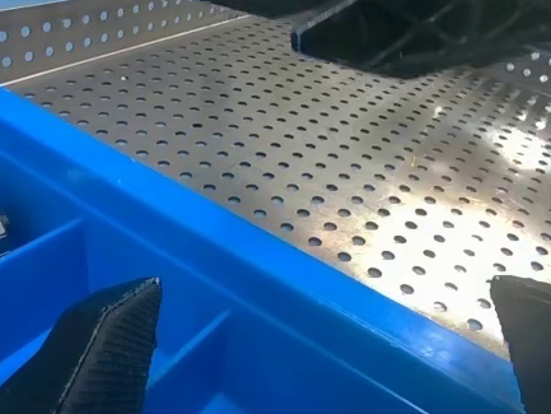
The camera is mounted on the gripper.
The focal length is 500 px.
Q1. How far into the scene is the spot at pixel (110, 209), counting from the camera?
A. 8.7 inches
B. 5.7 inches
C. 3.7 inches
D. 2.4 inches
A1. B

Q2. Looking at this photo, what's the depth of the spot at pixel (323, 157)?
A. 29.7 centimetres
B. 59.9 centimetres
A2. A

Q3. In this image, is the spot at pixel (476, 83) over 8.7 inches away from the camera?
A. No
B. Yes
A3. B

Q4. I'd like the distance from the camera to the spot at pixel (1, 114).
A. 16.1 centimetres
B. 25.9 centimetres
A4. A

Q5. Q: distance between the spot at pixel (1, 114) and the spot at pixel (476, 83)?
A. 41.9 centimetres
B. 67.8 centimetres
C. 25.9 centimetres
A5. A

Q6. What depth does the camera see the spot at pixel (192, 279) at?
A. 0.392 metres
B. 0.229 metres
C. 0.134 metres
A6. C

